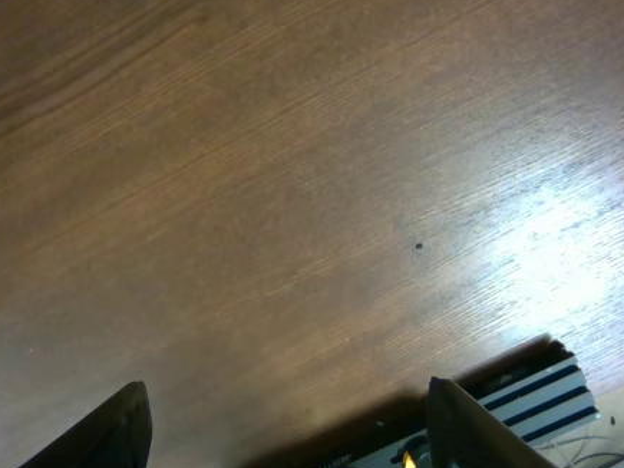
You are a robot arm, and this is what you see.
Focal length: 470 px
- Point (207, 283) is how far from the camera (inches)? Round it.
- 13 in
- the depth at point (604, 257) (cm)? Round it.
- 35 cm
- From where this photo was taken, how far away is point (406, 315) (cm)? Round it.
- 35 cm
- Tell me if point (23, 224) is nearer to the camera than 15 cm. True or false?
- false
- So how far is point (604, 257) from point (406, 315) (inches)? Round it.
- 6 in
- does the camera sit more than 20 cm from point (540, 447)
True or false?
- true
